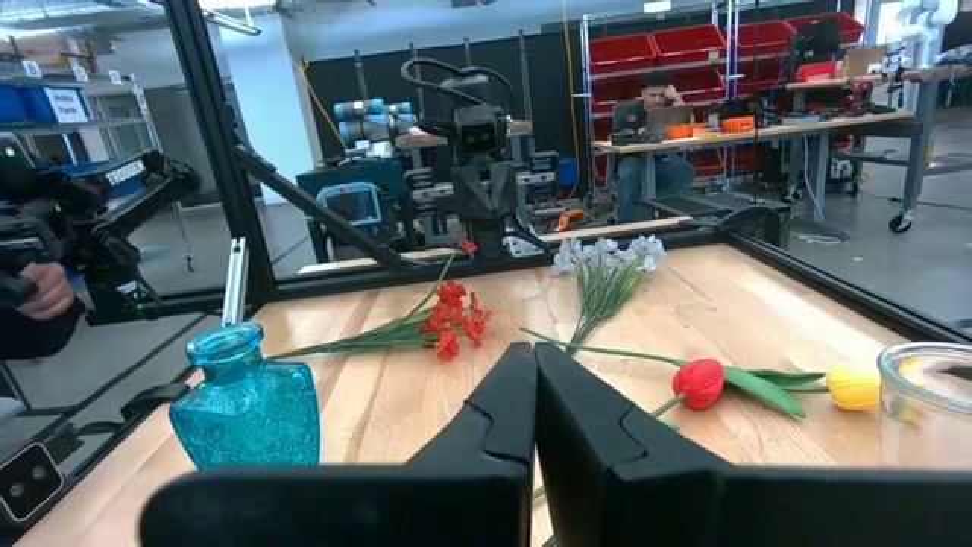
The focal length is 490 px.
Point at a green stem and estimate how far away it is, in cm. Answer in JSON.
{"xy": [623, 351], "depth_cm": 47.8}
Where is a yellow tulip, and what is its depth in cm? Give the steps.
Pixel: (852, 385)
Endpoints: (853, 369), (853, 409)
Span in pixels = 409 - 369 = 40 px
Real span ≈ 2.8 cm
Depth = focal length * real span / span in pixels = 490 * 2.8 / 40 = 34.3 cm
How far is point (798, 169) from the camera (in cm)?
353.4
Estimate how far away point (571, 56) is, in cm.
414.0
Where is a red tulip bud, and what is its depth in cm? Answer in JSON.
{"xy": [696, 380], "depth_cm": 37.6}
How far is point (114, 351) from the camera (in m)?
2.752
